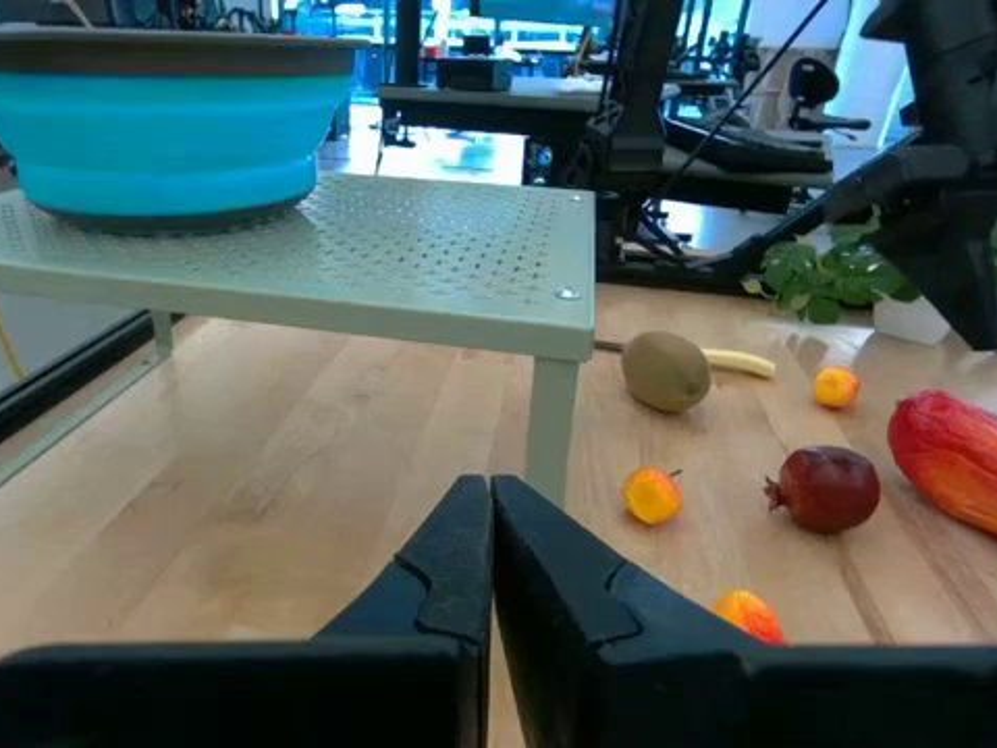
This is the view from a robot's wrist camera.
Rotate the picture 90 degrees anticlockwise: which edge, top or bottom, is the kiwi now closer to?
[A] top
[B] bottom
A

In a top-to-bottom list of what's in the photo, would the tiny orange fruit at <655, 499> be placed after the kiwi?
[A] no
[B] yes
B

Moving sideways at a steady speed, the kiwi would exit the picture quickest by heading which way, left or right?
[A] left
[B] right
B

